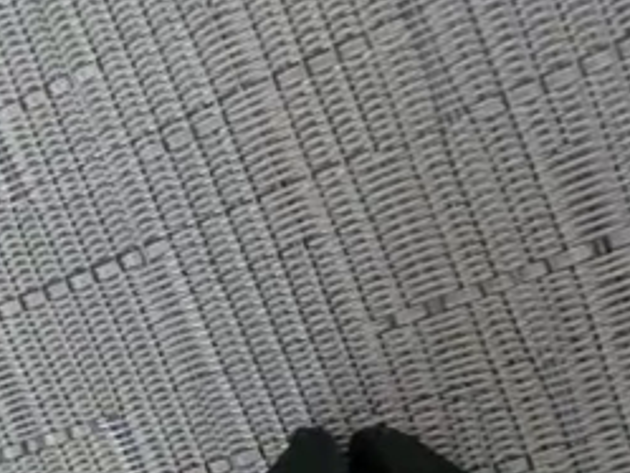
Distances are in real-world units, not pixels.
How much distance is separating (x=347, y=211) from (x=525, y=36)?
3.1cm

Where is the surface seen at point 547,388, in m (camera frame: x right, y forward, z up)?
(0.025, 0.089, -0.017)

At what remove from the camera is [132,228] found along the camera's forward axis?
9.5cm

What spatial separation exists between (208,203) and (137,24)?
0.090 ft

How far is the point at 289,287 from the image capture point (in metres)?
0.09

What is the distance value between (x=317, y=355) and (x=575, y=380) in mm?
28

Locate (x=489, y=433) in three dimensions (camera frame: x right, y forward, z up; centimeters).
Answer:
(1.9, 9.1, -2.2)

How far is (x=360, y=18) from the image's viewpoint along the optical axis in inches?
4.00

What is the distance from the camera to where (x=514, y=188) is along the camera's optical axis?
8.8 cm

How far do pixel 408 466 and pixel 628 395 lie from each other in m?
0.03

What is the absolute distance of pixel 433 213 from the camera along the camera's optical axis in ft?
0.29

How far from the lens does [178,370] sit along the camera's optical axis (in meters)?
0.10

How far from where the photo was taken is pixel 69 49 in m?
0.11

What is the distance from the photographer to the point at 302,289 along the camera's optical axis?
0.300 feet

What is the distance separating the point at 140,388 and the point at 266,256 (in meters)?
0.02

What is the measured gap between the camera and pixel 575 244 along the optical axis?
0.09 metres

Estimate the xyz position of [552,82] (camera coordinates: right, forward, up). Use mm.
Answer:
(27, 98, 17)
